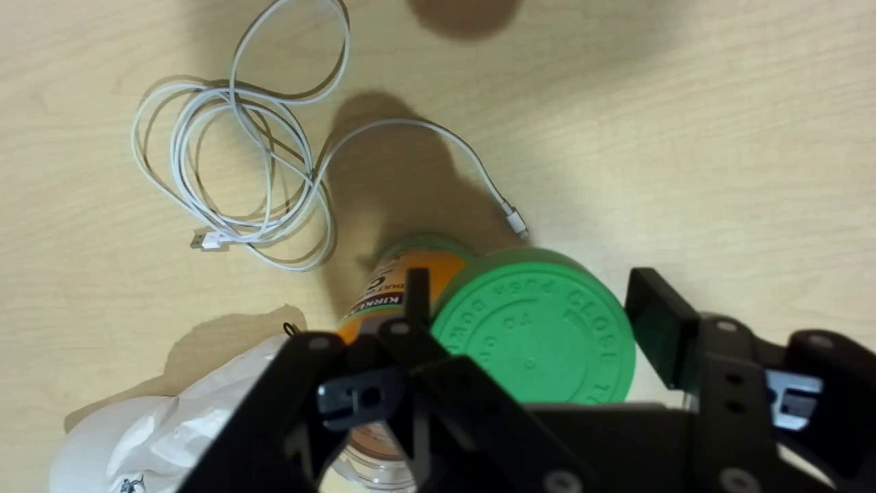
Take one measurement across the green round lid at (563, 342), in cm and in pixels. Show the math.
Physical size: about 6.4 cm
Opposite edges: (462, 271), (628, 389)
Apparent size = sqrt((628 - 462)^2 + (389 - 271)^2) = 204 px
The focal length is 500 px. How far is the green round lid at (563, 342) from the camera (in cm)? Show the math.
Distance from the camera = focal length * physical size / apparent size = 500 * 6.4 / 204 = 15.7 cm
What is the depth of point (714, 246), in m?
0.369
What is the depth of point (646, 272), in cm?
15.6
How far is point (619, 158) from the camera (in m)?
0.355
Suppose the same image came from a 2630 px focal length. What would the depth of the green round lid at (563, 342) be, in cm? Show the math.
Distance from the camera = focal length * physical size / apparent size = 2630 * 6.4 / 204 = 82.5 cm
